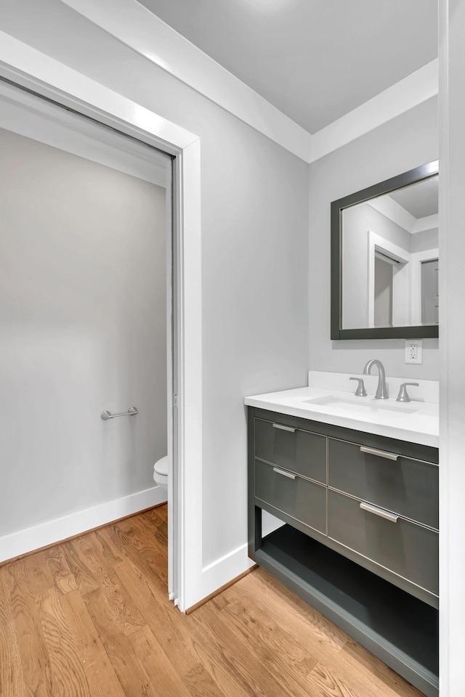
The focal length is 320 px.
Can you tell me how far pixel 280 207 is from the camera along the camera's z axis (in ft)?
6.22

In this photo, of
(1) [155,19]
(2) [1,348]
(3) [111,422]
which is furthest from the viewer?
(3) [111,422]

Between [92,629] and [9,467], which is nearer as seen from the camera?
[92,629]

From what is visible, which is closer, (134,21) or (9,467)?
(134,21)

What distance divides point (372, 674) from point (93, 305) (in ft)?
7.37

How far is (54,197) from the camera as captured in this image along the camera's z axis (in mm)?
1973

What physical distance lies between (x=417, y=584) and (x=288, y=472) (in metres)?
0.60

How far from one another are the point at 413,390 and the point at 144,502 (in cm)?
191

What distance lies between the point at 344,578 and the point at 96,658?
1.08m

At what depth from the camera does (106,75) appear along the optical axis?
1202 millimetres

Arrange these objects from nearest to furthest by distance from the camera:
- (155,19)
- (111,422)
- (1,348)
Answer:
(155,19), (1,348), (111,422)

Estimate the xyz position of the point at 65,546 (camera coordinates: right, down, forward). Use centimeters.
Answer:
(-99, 117, 192)

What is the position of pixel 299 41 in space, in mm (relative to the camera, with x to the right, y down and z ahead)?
(298, -1360, 1438)

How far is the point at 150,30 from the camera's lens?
4.27 ft

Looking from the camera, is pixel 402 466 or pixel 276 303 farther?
pixel 276 303

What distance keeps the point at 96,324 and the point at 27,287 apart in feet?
1.45

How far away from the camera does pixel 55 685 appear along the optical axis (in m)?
1.12

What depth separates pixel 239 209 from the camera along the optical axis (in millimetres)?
1659

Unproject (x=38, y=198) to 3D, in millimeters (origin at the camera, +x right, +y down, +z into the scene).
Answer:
(-1144, -883, 1911)

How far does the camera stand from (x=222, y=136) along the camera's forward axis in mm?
1581

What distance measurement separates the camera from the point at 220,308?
1583 mm

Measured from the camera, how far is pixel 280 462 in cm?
156

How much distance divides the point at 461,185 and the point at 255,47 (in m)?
1.21
